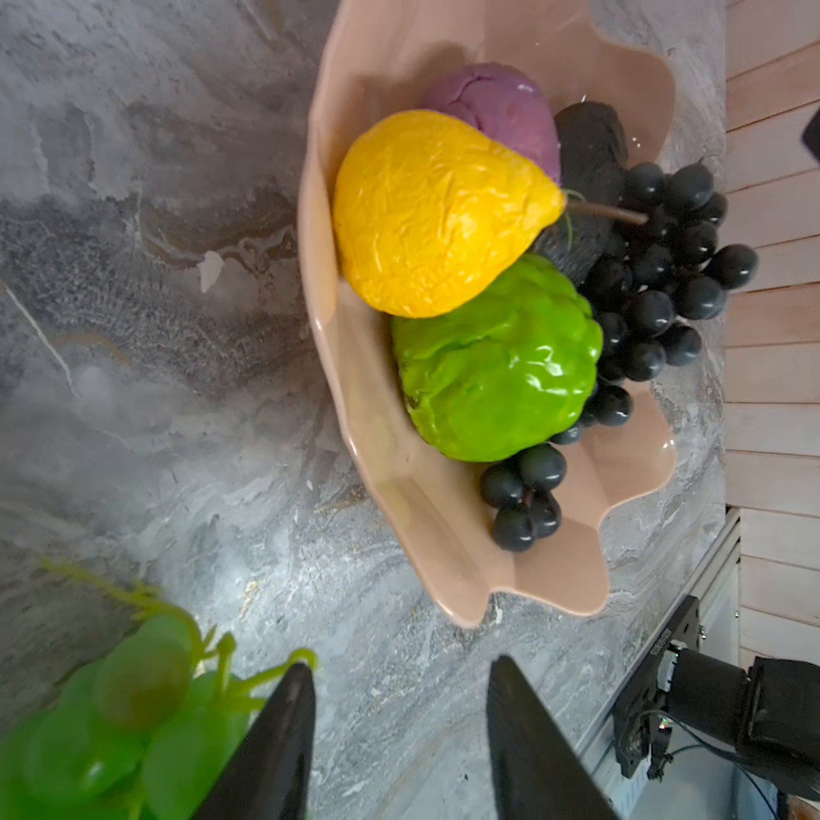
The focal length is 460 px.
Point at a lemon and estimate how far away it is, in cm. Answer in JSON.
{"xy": [443, 206], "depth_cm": 11.2}
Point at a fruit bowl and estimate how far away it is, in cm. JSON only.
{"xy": [397, 41], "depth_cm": 14.7}
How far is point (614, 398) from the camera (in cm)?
21.1
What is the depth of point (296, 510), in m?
0.17
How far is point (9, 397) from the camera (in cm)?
11.7
